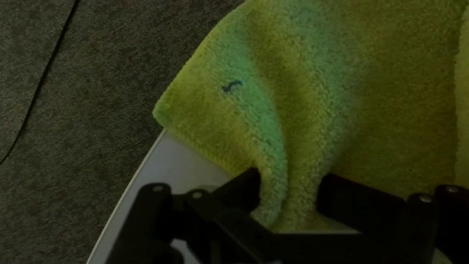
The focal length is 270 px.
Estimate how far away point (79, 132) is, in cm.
101.2
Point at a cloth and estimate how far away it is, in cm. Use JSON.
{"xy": [313, 92], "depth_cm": 14.9}
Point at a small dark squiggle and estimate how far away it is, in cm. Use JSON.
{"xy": [227, 88], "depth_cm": 15.2}
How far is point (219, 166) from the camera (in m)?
0.164
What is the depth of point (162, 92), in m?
0.964
